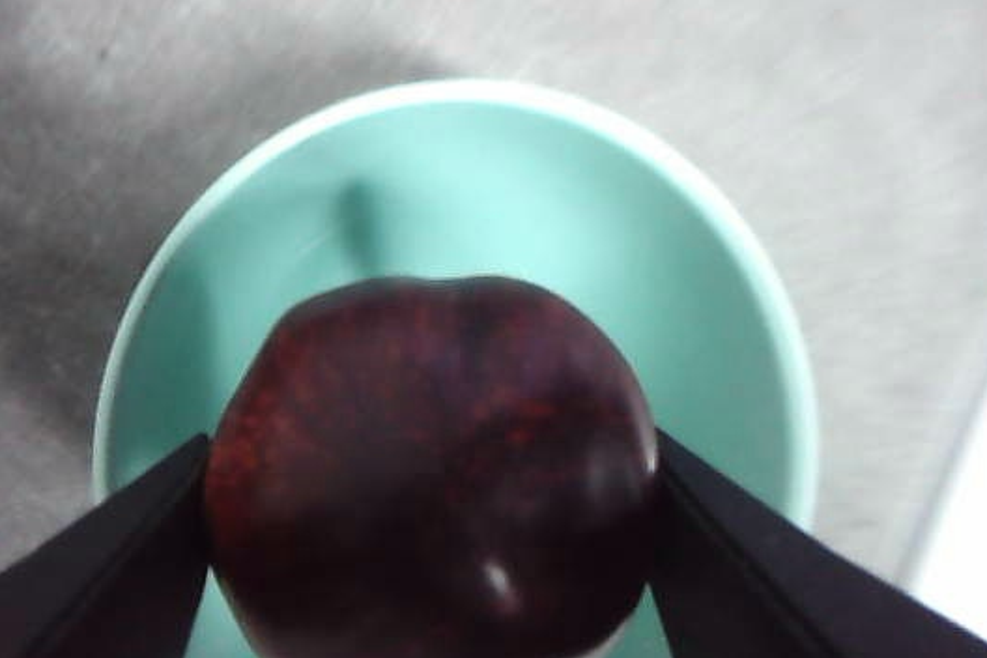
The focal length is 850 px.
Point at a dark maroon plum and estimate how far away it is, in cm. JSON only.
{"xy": [429, 486], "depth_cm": 9.6}
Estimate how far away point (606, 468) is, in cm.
10.1
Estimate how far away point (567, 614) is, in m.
0.096
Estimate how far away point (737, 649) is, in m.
0.088
